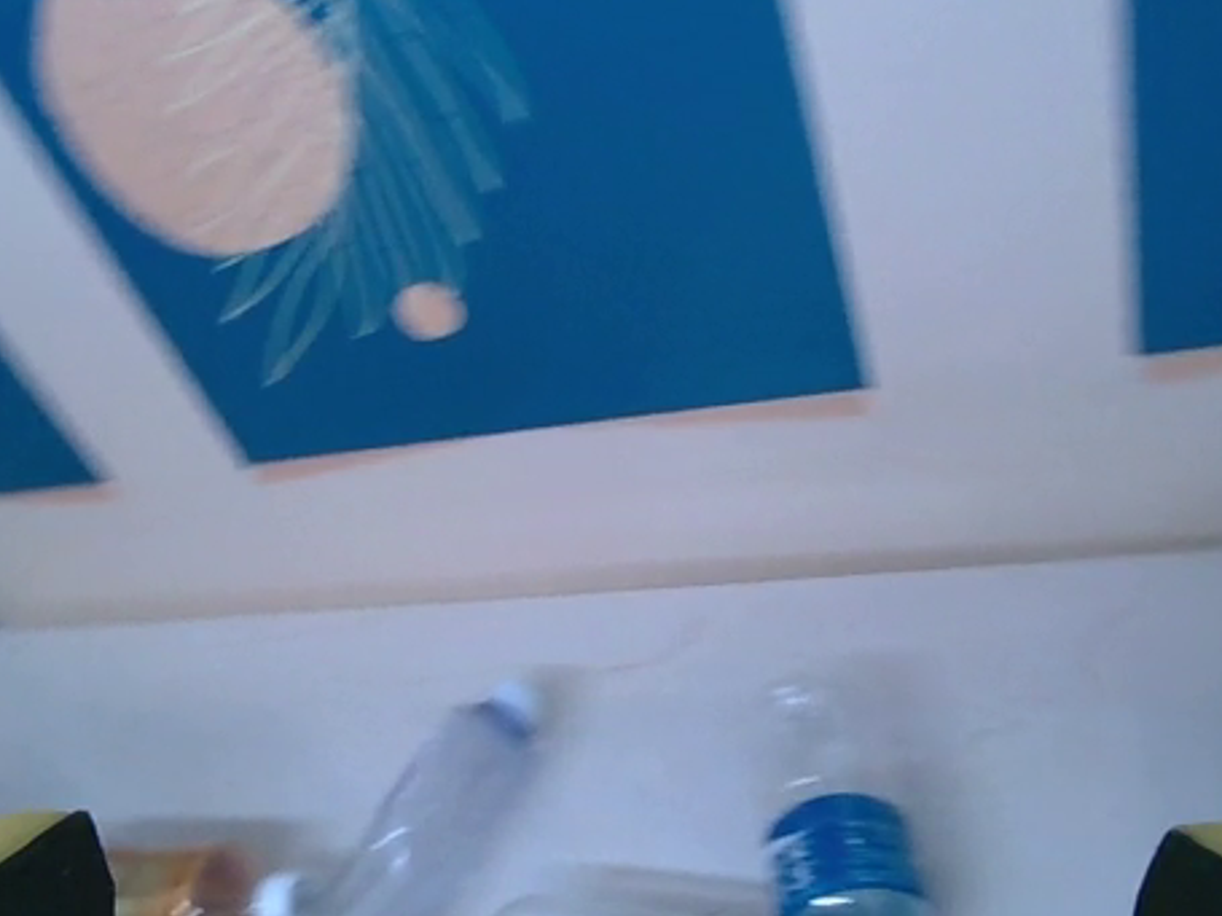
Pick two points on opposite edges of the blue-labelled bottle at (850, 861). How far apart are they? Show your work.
Actual size ≈ 5.8 cm
Opposite edges: (771, 875), (911, 852)
Size in pixels = √((911 - 771)² + (875 - 852)²) = 142 px
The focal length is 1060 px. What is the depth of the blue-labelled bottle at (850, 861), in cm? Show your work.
Depth = focal length × actual size / size in pixels = 1060 × 5.8 / 142 = 43.3 cm
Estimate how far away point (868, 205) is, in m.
0.48
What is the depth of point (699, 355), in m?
0.56
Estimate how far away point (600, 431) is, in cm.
61.2
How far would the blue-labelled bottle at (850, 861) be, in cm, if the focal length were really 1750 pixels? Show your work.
Depth = focal length × actual size / size in pixels = 1750 × 5.8 / 142 = 71.5 cm
